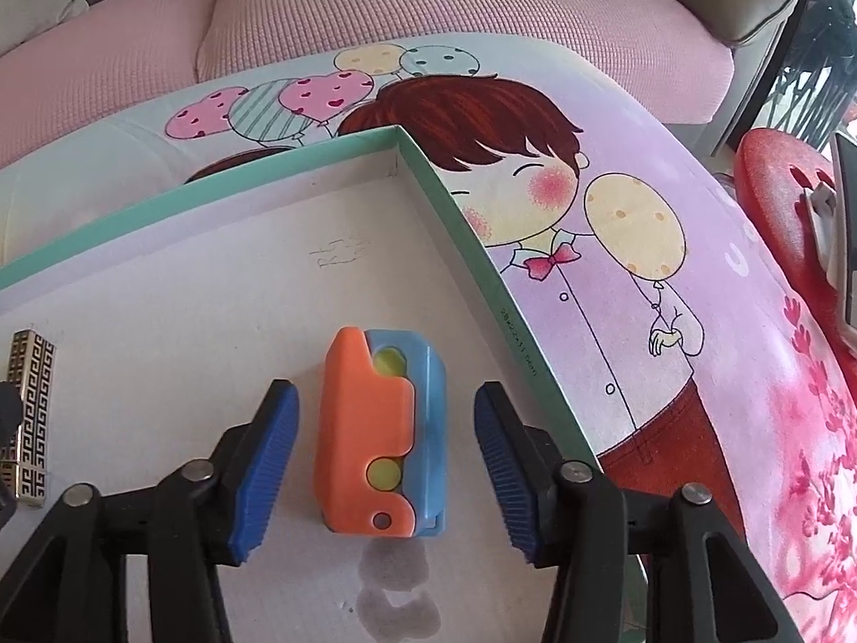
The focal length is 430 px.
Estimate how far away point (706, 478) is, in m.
0.120
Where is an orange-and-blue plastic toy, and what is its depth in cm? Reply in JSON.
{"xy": [380, 466], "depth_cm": 12.1}
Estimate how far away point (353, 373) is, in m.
0.136
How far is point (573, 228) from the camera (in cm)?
18.7
